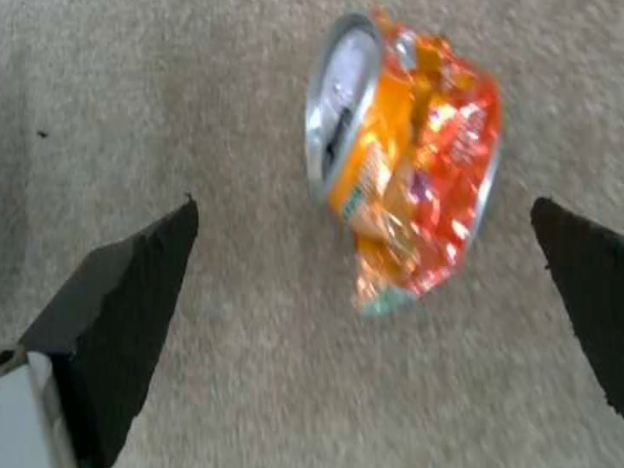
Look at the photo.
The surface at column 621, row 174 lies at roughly 14 cm from the camera.
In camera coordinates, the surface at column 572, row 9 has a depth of 15 cm.
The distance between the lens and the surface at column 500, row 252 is 15 cm.
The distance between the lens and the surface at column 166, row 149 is 20 cm.
